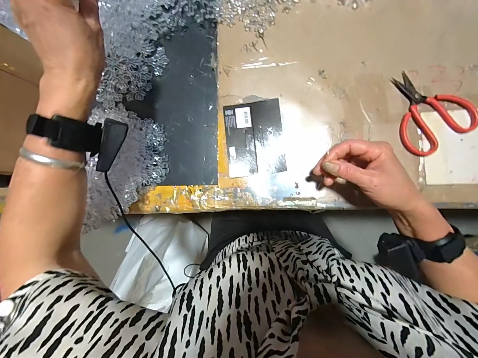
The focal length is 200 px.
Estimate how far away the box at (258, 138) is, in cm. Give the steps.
Edges: (252, 102), (260, 174)
Actual size ≈ 12.7 cm
Size in the image = √((260 - 252)² + (174 - 102)²) = 72 px
Distance from the camera = focal length · actual size / size in the image = 200 · 12.7 / 72 = 35.3 cm
